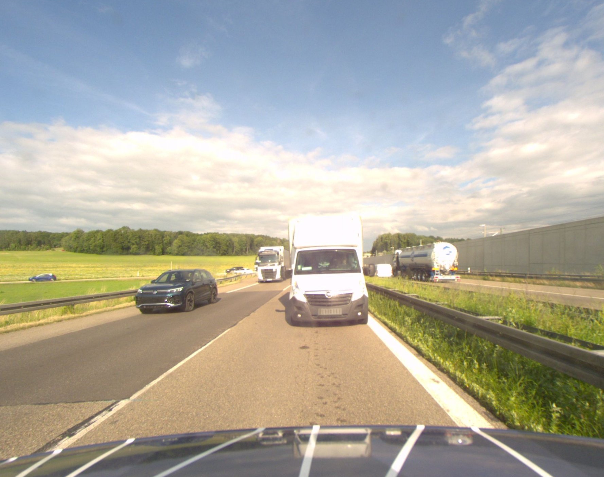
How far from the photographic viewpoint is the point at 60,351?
6.86 metres

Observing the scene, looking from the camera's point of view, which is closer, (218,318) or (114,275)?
(218,318)

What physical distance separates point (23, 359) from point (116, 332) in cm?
253

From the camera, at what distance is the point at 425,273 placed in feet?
98.1

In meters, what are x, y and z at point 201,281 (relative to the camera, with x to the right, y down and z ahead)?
(-4.06, 1.79, 12.69)

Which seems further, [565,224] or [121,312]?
[565,224]

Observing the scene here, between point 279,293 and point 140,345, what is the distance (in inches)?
489

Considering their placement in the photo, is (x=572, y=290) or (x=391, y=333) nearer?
(x=391, y=333)

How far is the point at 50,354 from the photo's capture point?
6669 mm

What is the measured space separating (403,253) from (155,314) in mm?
32471

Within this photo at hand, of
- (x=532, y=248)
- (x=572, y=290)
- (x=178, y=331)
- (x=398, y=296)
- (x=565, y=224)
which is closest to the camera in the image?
(x=178, y=331)

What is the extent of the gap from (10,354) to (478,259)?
172 feet

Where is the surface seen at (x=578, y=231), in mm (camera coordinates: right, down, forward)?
(26596, -629, 28563)

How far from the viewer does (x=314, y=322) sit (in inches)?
297

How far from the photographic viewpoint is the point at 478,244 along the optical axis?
154 ft

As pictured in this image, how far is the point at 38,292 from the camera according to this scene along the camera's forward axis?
41.0 metres

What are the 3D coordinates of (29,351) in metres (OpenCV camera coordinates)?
(-6.12, 2.56, 7.03)

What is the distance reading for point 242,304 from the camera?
14.1 meters

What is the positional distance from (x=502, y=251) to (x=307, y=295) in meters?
42.8

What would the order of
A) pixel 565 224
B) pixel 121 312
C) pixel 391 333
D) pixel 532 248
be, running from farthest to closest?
1. pixel 532 248
2. pixel 565 224
3. pixel 121 312
4. pixel 391 333

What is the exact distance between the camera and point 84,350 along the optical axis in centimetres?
682

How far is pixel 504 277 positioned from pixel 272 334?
31554mm

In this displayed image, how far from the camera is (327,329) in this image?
8031 mm
